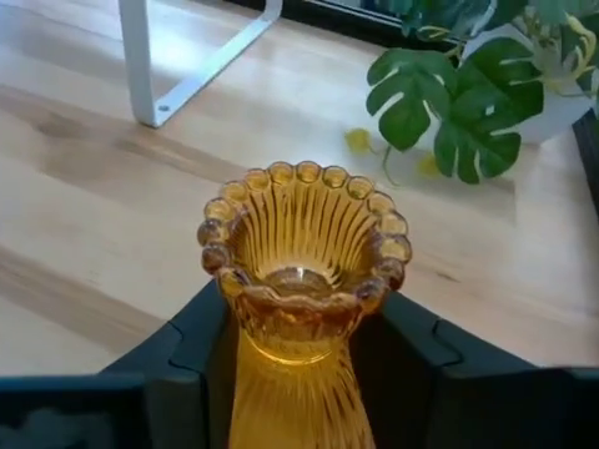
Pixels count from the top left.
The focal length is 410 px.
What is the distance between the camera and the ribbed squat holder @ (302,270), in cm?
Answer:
11 centimetres.
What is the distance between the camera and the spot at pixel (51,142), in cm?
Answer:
20 centimetres.
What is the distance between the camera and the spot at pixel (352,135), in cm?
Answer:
25 centimetres.
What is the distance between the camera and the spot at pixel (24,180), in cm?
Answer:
18 centimetres.
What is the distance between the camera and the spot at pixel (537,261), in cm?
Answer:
20 centimetres.
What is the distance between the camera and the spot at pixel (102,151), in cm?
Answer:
20 centimetres.
